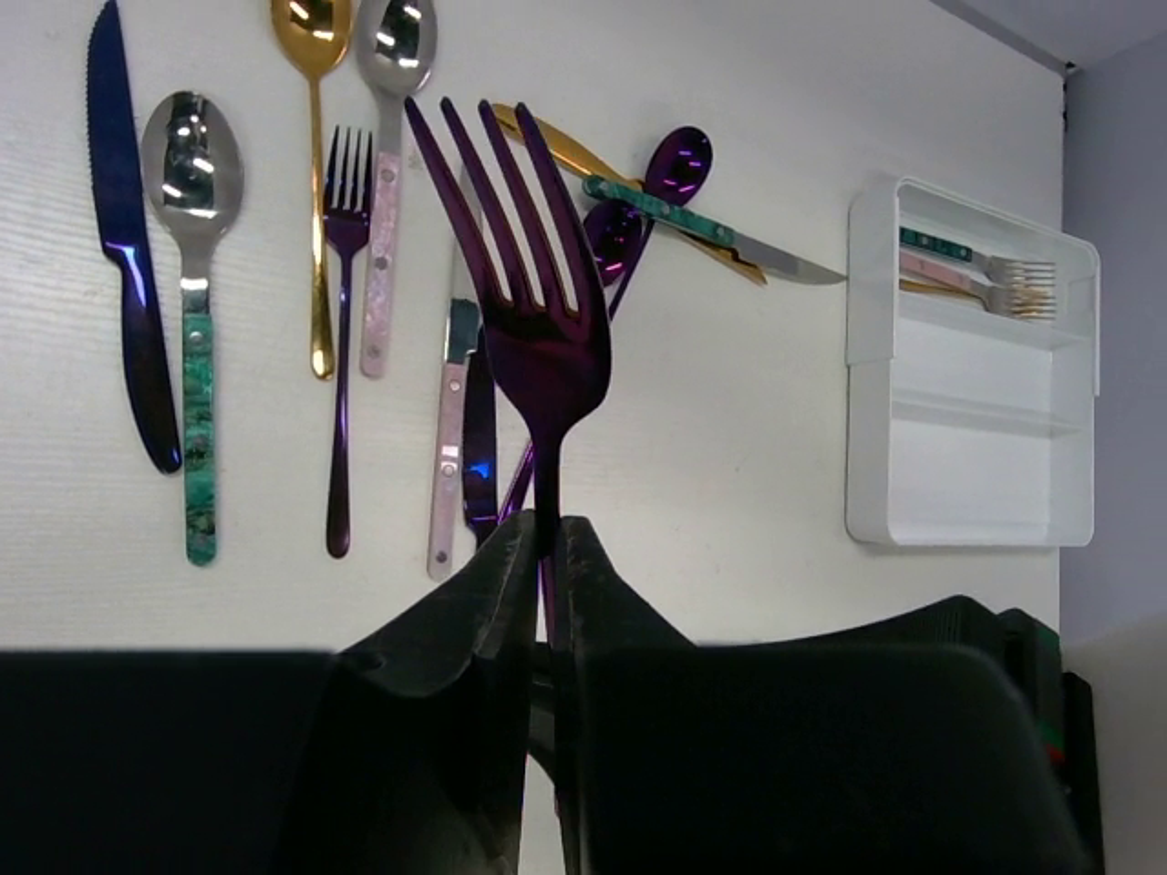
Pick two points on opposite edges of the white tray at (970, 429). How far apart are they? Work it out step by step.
Real size ≈ 27.1 cm
Opposite edges: (970, 543), (974, 204)
Size in pixels = √((974 − 970)² + (543 − 204)²) = 339 px
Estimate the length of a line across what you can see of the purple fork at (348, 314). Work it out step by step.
Real size ≈ 21.5 cm
Opposite edges: (348, 130), (348, 551)
Size in pixels = 551 − 130 = 421 px
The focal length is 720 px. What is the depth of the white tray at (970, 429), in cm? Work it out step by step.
Depth = focal length × real size / size in pixels = 720 × 27.1 / 339 = 57.6 cm
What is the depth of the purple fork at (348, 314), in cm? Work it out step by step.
Depth = focal length × real size / size in pixels = 720 × 21.5 / 421 = 36.8 cm
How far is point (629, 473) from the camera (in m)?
0.437
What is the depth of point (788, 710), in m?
0.032
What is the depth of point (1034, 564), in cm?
63.0
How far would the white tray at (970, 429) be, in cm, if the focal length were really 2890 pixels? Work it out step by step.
Depth = focal length × real size / size in pixels = 2890 × 27.1 / 339 = 231.0 cm
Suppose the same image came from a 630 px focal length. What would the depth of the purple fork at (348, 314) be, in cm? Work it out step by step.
Depth = focal length × real size / size in pixels = 630 × 21.5 / 421 = 32.2 cm
